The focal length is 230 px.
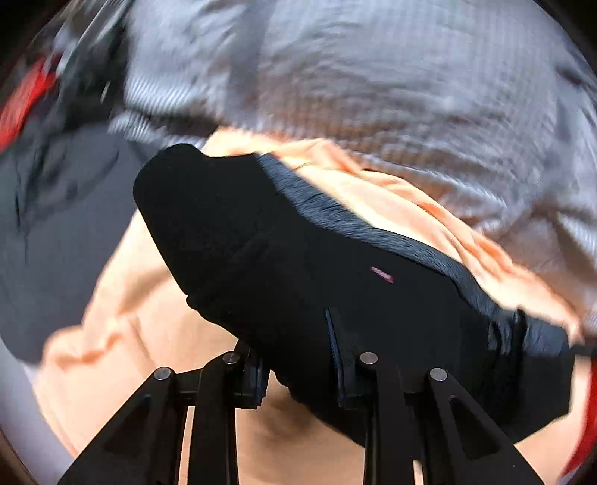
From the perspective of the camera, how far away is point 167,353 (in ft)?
0.47

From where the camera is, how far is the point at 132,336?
0.467 ft

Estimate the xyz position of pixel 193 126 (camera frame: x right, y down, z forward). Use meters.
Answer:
(-0.161, -0.194, 0.285)

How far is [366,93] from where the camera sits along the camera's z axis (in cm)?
20.4

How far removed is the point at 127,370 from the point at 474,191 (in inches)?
16.46

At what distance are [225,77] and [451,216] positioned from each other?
1.165 feet

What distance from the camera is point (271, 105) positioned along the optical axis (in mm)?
250

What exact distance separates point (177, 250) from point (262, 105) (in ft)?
0.85

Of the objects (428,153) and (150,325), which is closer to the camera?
(150,325)

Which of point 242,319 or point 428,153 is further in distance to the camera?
point 428,153

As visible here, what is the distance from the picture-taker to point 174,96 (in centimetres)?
25.4

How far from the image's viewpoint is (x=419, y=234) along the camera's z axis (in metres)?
0.26

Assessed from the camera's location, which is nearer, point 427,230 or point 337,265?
point 337,265

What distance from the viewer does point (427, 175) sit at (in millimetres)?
243

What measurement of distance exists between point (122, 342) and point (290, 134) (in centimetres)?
29.9

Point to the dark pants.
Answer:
(299, 269)

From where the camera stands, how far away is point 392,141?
0.767ft

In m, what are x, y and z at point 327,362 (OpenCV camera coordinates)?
(0.011, 0.043, 0.084)

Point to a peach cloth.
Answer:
(123, 299)
